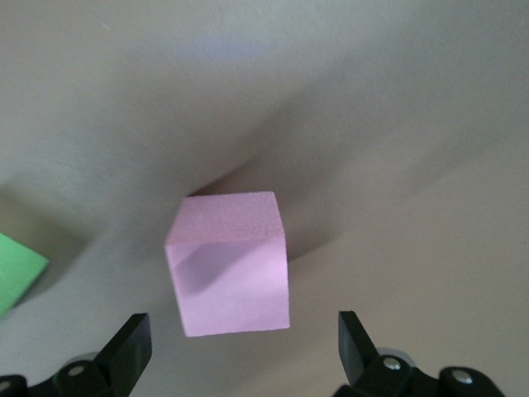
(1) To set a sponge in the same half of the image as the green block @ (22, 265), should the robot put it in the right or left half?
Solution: left
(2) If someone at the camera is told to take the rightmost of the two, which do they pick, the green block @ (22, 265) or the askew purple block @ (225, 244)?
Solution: the askew purple block
